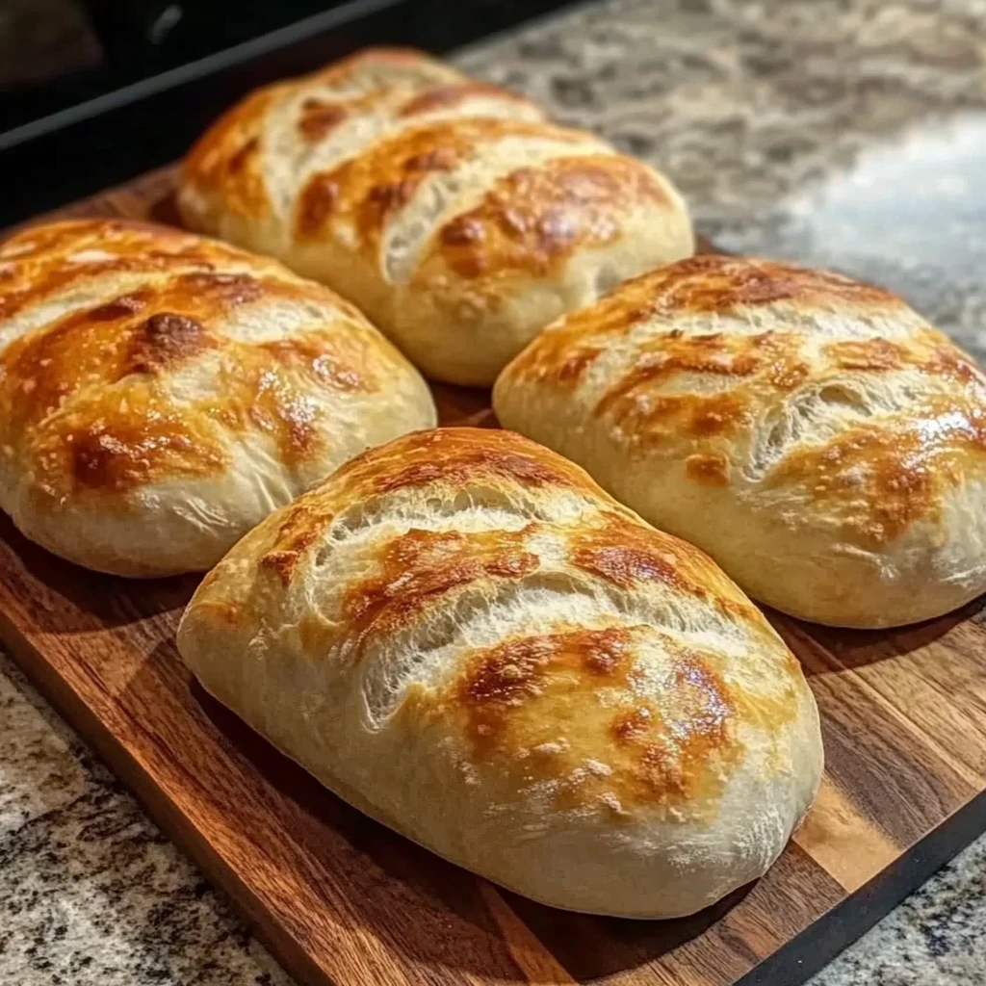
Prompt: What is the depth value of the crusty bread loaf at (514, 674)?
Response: 46.5 cm

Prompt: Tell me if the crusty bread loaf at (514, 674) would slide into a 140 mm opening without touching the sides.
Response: yes

